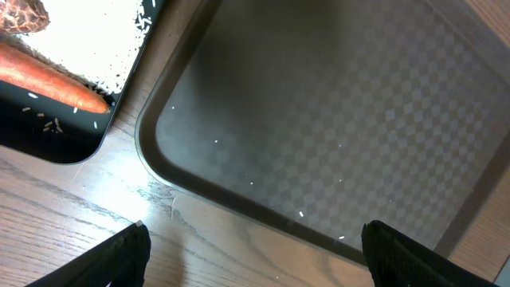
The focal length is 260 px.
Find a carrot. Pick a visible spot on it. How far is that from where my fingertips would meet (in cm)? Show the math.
Where the fingertips would meet: at (254, 235), depth ≈ 9.5 cm
Carrot: at (25, 72), depth ≈ 18.0 cm
Ahead = object depth - fingertip depth = 18.0 - 9.5 = 8.5 cm
Right of the fingertips ≈ -16.2 cm
Down from the fingertips ≈ -8.4 cm
Straight-line distance = sqrt(ahead^2 + right^2 + down^2) = sqrt(8.5^2 + (-16.2)^2 + (-8.4)^2) = 20.1 cm
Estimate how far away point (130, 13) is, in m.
0.202
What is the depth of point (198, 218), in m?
0.259
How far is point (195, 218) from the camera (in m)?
0.259
